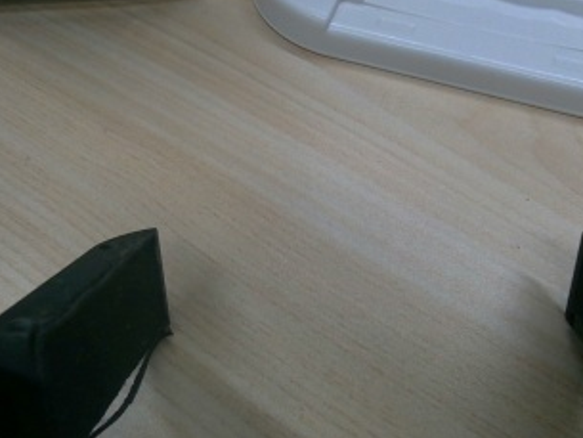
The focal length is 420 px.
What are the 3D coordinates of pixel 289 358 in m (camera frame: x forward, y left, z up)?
(0.093, 0.000, -0.031)

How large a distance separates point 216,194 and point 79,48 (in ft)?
0.254

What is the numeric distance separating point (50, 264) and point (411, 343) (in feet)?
0.296

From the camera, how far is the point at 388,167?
11.4cm

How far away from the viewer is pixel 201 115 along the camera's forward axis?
0.417 ft

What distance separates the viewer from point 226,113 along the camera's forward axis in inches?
5.00

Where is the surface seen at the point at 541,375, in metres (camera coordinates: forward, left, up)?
(0.087, -0.055, -0.035)

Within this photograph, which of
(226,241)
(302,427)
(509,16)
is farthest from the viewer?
(509,16)

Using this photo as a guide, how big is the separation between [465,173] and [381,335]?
51mm

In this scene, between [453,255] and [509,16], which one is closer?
[453,255]

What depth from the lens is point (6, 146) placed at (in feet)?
0.418

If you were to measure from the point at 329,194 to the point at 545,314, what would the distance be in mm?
60

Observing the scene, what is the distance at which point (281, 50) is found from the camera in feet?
0.450

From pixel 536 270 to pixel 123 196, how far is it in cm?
10.9

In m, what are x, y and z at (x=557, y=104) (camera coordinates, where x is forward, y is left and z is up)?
(0.116, -0.079, 0.034)

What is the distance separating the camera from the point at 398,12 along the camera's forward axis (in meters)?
0.128

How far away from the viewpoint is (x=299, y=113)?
4.92 inches

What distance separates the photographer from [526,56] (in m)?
0.116

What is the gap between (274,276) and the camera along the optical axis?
4.03 inches

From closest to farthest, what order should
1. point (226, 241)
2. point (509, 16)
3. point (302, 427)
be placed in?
point (302, 427), point (226, 241), point (509, 16)

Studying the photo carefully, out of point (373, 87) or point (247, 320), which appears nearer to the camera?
point (247, 320)

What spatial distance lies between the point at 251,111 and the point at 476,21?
77mm

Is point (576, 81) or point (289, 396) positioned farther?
point (576, 81)
